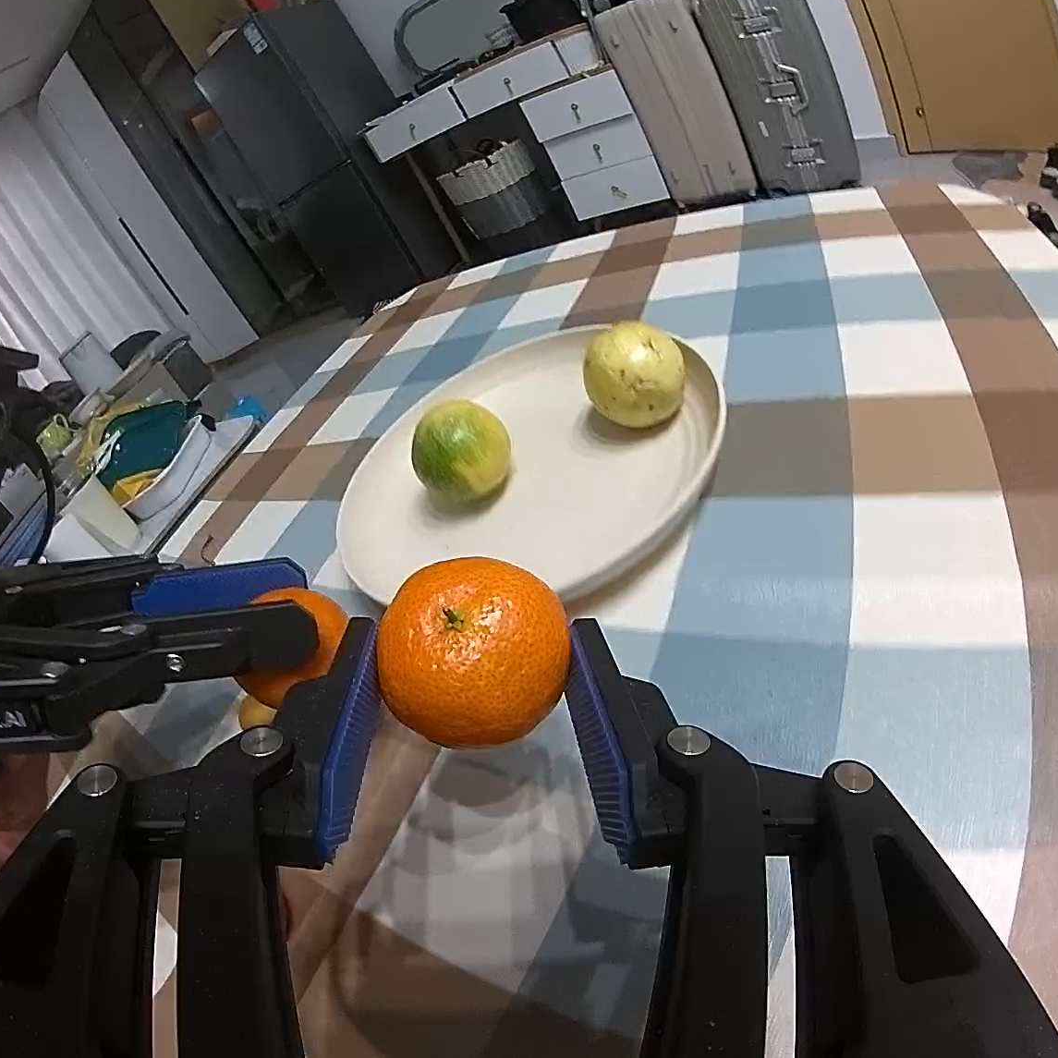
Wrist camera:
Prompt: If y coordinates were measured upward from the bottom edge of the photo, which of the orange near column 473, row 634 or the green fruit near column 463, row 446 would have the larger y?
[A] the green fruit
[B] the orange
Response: [A] the green fruit

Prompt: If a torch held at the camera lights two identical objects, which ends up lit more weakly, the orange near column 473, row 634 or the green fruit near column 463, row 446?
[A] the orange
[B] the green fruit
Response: [B] the green fruit

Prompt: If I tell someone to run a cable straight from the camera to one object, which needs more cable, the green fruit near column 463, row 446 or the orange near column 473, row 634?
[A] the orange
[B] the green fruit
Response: [B] the green fruit

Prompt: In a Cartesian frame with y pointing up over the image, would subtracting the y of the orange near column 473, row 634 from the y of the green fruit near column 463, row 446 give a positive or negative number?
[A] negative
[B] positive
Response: [B] positive

